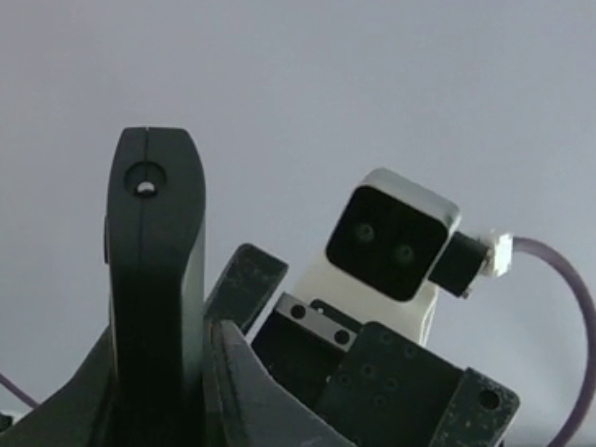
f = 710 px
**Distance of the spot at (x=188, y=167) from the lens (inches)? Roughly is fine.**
4 inches

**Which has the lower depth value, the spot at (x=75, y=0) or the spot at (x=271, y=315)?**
the spot at (x=271, y=315)

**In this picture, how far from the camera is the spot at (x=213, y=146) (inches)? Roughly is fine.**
31 inches

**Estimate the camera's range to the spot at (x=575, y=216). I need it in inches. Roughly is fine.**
36 inches

